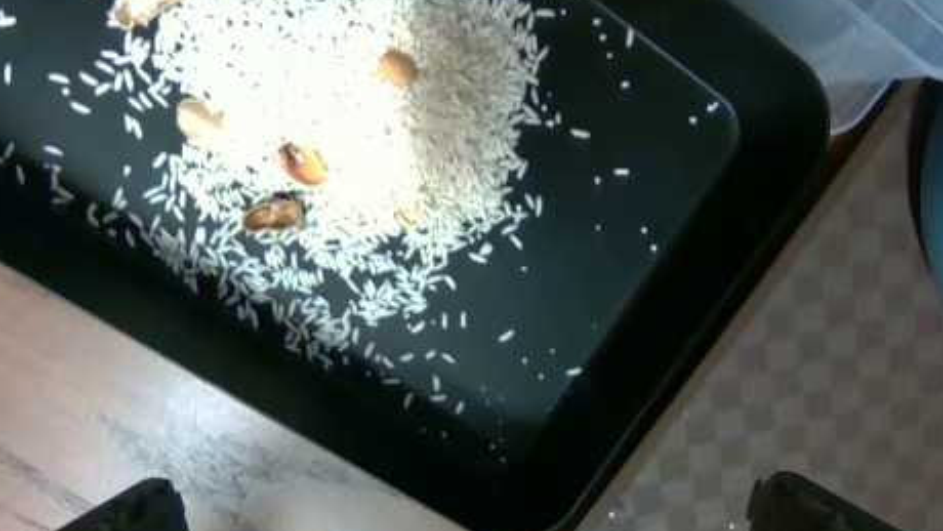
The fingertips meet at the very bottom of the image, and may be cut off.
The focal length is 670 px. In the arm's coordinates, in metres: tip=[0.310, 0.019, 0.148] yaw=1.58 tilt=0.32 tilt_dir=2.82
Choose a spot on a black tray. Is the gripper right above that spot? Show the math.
Black tray: at (503, 462)
Spot straight below the gripper: (415, 303)
Gap right in the image ≈ 0.034 m
Gap up in the image ≈ -0.063 m
Image right, in the arm's axes = (cos(yaw), sin(yaw)) = (cos(1.58), sin(1.58)) = (-0.009, 1.000)
Image up, in the arm's axes = (-sin(yaw), cos(yaw)) = (-1.000, -0.009)
Move = gap right · image right + gap up · image up = 0.034 · (-0.009, 1.000) + (-0.063) · (-1.000, -0.009) = (0.063, 0.035) m
New position = tip + move = (0.310, 0.019) + (0.063, 0.035) = (0.373, 0.054) m
Length of the move = √(0.063² + 0.035²) = 0.072 m
Lined up (within 0.02 m)? 0.072 ≥ 0.02, so no
